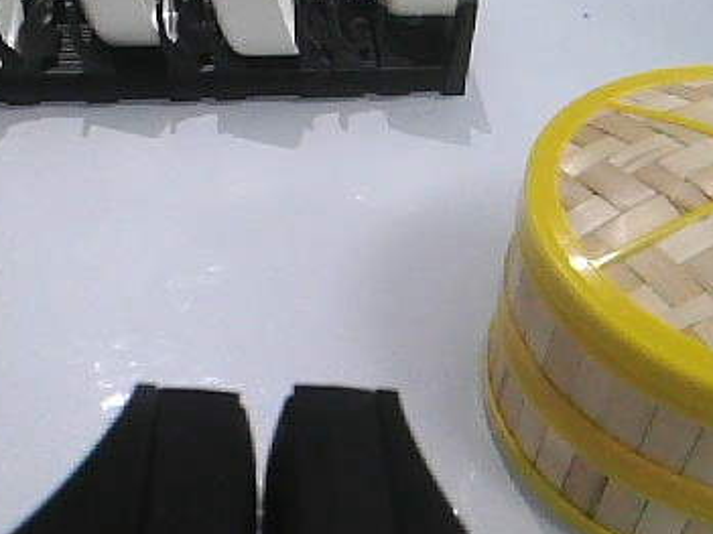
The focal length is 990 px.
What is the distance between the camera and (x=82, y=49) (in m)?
0.704

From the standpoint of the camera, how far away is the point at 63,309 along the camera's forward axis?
0.571 meters

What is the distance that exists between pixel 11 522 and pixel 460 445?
8.98 inches

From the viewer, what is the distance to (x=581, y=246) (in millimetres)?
428

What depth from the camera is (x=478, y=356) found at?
0.567 meters

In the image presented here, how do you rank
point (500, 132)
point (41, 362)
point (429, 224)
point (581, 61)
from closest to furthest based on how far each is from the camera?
1. point (41, 362)
2. point (429, 224)
3. point (500, 132)
4. point (581, 61)

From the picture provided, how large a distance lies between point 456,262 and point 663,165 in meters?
0.186

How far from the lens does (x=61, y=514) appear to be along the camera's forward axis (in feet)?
0.277

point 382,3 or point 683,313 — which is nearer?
point 683,313

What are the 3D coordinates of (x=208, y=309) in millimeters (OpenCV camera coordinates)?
(-87, 25, 578)

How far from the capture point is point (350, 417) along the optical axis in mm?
109

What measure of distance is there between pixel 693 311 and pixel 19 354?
35.1 centimetres

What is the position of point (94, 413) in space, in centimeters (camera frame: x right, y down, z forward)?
(-13.9, 7.8, 52.3)

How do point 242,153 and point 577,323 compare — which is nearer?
point 577,323

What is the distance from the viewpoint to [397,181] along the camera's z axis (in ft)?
2.183

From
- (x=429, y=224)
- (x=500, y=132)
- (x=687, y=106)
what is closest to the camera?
(x=687, y=106)

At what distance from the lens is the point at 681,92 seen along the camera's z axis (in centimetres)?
50.2

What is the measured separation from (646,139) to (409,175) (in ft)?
0.737

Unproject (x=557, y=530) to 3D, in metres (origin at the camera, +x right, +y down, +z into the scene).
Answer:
(0.095, 0.126, 0.496)

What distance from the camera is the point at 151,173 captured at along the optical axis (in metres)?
0.658

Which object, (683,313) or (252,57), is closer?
(683,313)

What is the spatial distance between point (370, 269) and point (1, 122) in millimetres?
291
